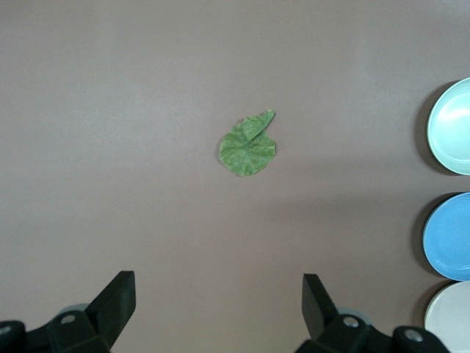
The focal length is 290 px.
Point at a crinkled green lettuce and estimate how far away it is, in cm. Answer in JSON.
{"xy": [248, 145], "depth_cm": 58.8}
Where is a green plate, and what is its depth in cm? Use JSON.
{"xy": [454, 126], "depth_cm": 59.1}
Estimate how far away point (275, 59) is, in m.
0.578
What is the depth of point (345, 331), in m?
0.101
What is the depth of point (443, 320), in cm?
64.2
